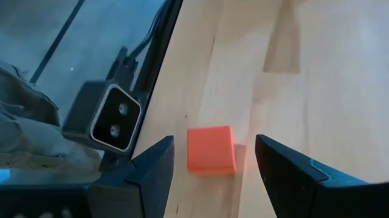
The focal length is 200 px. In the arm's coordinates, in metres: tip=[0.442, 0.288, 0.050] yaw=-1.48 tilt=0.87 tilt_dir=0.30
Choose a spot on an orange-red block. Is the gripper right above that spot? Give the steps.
Orange-red block: at (211, 150)
Spot straight below the gripper: (222, 152)
Gap right in the image ≈ -0.007 m
Gap up in the image ≈ 0.002 m
Image right, in the arm's axes = (cos(yaw), sin(yaw)) = (cos(-1.48), sin(-1.48)) = (0.091, -0.996)
Image up, in the arm's axes = (-sin(yaw), cos(yaw)) = (0.996, 0.091)
Move = gap right × image right + gap up × image up = -0.007 × (0.091, -0.996) + 0.002 × (0.996, 0.091) = (0.001, 0.007) m
Goal = tip + move = (0.442, 0.288) + (0.001, 0.007) = (0.443, 0.295) m
Length of the move = √(0.001² + 0.007²) = 0.007 m
Lined up (within 0.02 m)? 0.007 < 0.02, so yes
